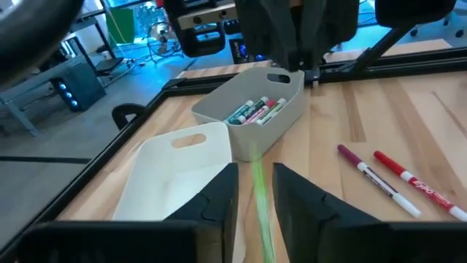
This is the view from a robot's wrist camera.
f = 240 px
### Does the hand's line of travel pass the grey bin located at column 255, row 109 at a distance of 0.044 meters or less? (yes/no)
no

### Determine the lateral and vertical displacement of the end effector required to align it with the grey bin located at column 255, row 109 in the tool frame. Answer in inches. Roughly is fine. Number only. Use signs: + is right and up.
[1, -3]

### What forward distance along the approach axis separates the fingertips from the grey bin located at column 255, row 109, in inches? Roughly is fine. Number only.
15

